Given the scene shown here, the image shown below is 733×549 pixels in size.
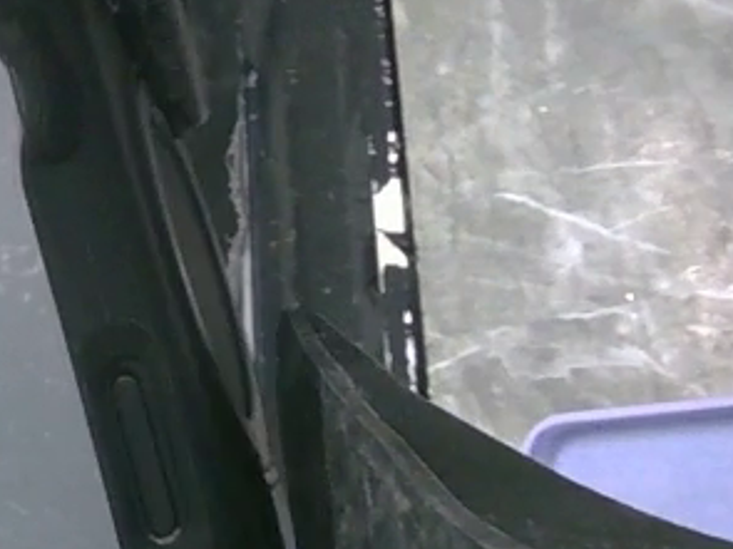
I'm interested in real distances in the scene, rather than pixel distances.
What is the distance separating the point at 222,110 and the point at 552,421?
0.174m

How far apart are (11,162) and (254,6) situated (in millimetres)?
154

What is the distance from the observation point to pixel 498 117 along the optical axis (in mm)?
350

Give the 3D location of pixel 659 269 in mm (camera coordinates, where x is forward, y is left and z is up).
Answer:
(313, -75, 2)

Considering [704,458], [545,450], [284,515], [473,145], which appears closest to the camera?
[284,515]

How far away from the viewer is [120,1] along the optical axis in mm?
132

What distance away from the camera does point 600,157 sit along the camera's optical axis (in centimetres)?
32.9

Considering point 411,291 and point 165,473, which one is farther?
point 411,291

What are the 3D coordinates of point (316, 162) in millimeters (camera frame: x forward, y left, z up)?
(387, 19, 40)

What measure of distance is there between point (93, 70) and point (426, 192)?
250 mm

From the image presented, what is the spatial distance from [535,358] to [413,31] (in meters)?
0.120

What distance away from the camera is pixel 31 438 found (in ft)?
1.455

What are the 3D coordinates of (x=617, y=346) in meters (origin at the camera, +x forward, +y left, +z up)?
(0.316, -0.065, -0.019)

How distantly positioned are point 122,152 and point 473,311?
0.237m

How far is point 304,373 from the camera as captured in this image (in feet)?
0.410

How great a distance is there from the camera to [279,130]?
39.8 cm

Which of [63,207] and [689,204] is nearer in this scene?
[63,207]

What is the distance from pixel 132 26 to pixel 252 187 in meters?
0.263

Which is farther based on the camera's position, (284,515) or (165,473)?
(284,515)

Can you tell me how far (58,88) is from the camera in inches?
4.45

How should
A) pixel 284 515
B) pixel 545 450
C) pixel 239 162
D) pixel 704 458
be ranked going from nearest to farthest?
pixel 284 515
pixel 704 458
pixel 545 450
pixel 239 162

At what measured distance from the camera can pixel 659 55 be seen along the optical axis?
1.065 ft

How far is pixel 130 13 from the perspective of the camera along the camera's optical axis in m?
0.134
